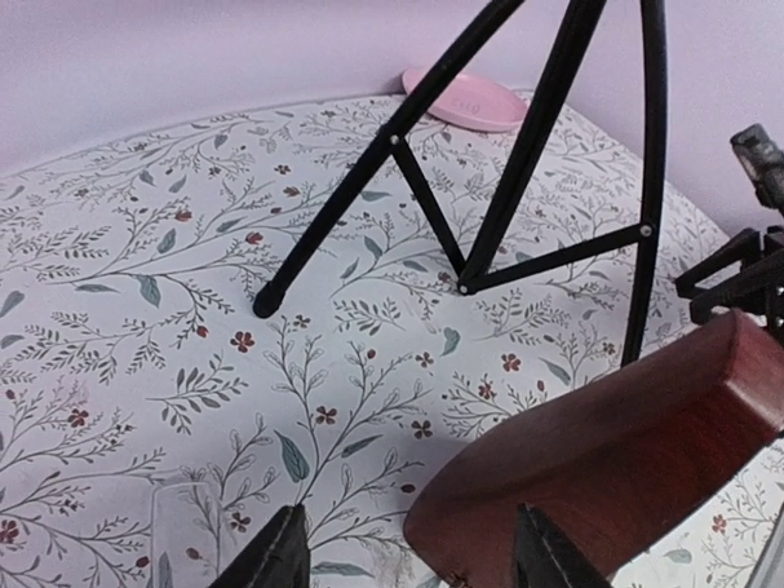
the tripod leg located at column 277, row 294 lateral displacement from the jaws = left: 92 millimetres
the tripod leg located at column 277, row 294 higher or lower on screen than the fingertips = higher
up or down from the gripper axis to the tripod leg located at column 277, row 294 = down
